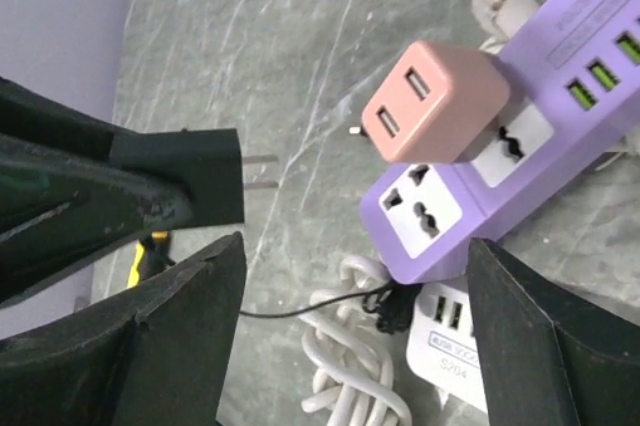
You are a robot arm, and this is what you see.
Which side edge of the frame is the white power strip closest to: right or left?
Right
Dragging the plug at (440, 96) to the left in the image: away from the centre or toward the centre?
Toward the centre
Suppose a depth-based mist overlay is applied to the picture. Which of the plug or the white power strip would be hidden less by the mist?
The plug
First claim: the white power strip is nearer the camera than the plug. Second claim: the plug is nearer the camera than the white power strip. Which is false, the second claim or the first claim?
The first claim
